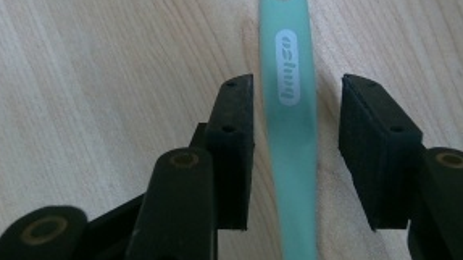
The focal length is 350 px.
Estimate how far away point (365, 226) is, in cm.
12.3
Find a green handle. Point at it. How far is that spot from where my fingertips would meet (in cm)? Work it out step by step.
Where the fingertips would meet: at (296, 101), depth ~ 11.2 cm
Green handle: at (289, 121), depth ~ 11.9 cm
Ahead = object depth - fingertip depth = 11.9 - 11.2 = 0.7 cm
Right of the fingertips ~ -0.2 cm
Down from the fingertips ~ 0.7 cm
Total distance = sqrt(ahead**2 + right**2 + down**2) = sqrt(0.7**2 + (-0.2)**2 + 0.7**2) = 1.0 cm
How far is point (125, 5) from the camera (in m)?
0.12
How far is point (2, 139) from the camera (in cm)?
12.2
